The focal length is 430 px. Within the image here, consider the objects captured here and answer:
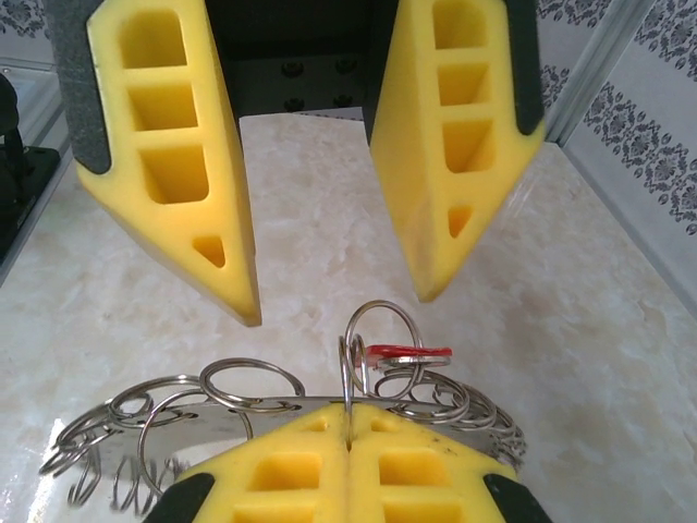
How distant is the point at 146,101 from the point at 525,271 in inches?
18.85

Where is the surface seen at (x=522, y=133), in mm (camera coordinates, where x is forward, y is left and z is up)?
(83, -34, 26)

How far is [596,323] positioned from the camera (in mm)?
454

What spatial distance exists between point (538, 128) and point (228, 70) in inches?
3.32

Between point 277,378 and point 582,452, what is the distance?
258 mm

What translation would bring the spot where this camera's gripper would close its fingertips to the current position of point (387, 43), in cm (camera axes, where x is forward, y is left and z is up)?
(0.7, -0.8, 8.8)

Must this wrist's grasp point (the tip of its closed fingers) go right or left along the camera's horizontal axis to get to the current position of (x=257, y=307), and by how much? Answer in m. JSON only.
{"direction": "left", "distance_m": 0.018}

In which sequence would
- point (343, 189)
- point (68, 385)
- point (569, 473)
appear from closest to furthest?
point (68, 385)
point (569, 473)
point (343, 189)

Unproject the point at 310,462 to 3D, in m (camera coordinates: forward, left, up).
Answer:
(0.070, 0.006, -0.032)

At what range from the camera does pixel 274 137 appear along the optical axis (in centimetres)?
58.6

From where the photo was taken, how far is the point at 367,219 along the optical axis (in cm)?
50.1

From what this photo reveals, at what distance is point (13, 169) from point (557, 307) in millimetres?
571

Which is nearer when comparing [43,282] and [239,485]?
[239,485]

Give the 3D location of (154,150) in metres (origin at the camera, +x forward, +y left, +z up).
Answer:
(0.075, 0.034, 0.020)

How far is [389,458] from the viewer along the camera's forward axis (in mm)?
70

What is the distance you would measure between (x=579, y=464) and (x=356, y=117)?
1.775ft

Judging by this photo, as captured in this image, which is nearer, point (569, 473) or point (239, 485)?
point (239, 485)

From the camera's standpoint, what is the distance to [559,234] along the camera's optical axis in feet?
1.814

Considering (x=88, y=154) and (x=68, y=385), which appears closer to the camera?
(x=88, y=154)

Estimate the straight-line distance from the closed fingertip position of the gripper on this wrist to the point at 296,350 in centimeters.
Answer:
27.9

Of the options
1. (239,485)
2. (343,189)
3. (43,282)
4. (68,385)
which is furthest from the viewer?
(343,189)

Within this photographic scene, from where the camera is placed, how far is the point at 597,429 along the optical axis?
1.200 ft

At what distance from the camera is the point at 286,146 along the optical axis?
1.892 feet

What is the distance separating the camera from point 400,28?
0.088 metres

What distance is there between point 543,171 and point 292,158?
0.389m

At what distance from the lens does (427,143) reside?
81 millimetres

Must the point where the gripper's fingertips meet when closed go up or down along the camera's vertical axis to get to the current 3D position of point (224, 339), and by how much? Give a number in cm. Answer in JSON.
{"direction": "down", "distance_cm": 2.6}
